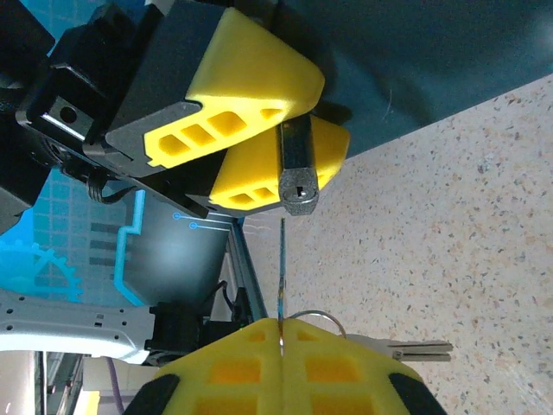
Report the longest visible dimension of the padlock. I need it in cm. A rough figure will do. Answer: ~3 centimetres.
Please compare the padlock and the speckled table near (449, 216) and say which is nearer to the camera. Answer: The padlock.
